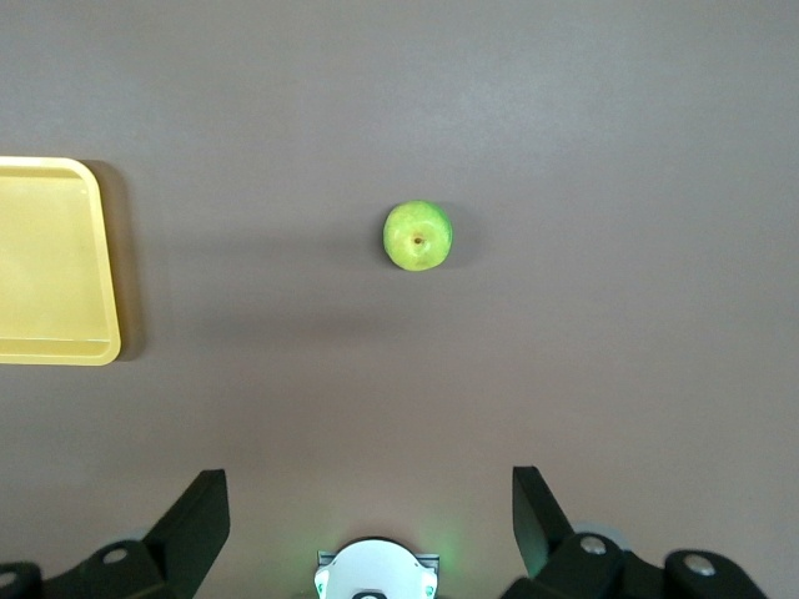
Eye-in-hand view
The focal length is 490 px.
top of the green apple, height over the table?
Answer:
Its top is 2.6 inches up.
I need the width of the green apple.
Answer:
3.0 inches or so.
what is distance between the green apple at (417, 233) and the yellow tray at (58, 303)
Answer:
Estimated: 19.4 inches.
